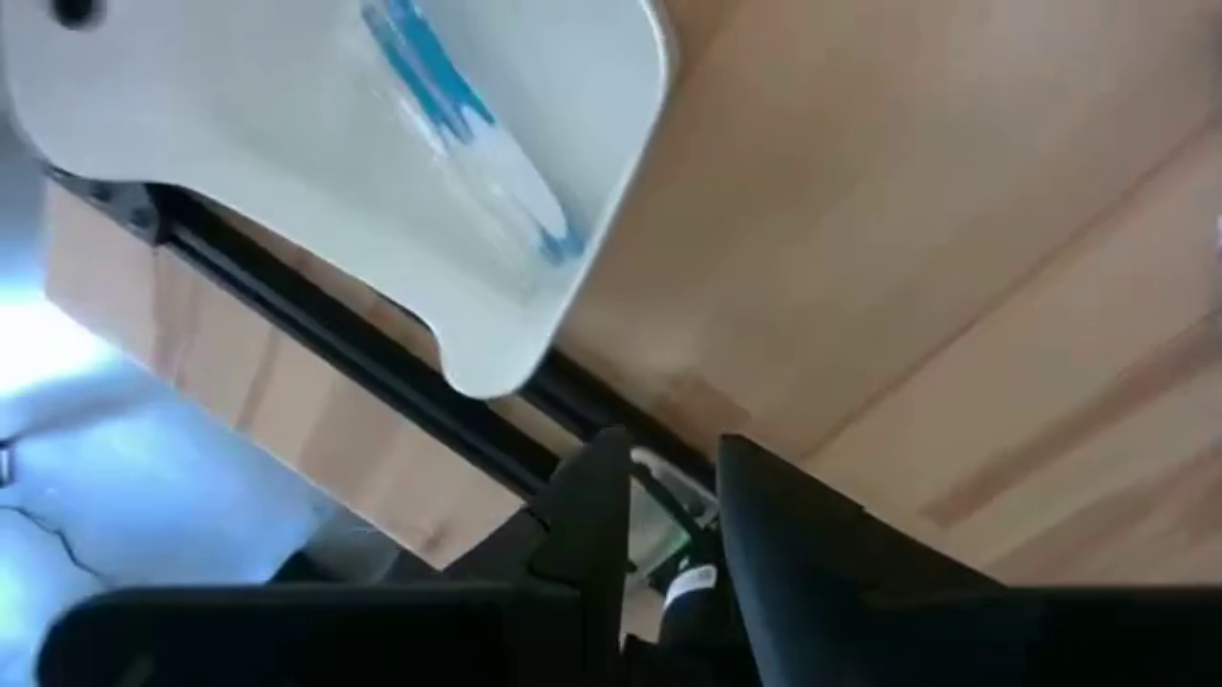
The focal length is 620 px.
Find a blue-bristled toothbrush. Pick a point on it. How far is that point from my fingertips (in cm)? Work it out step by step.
Where the fingertips would meet: at (674, 457), depth: about 11.0 cm
Blue-bristled toothbrush: at (485, 153), depth: about 25.5 cm
Ahead = object depth - fingertip depth = 25.5 - 11.0 = 14.5 cm
Right of the fingertips: about -6.4 cm
Down from the fingertips: about -10.0 cm
Distance = sqrt(ahead^2 + right^2 + down^2) = sqrt(14.5^2 + (-6.4)^2 + (-10.0)^2) = 18.7 cm
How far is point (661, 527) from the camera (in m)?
0.299
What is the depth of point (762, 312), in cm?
26.0
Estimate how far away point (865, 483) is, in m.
0.284
